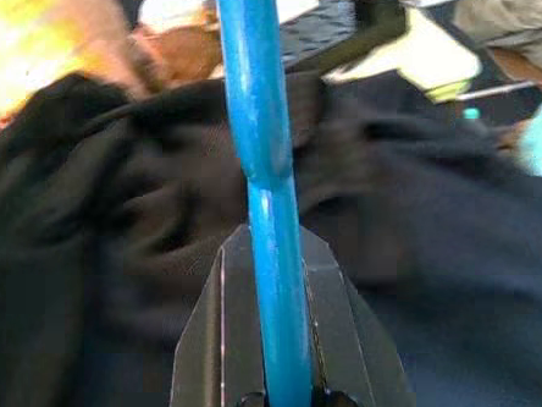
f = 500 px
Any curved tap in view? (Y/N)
N
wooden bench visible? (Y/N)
N
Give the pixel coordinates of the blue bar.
(259, 128)
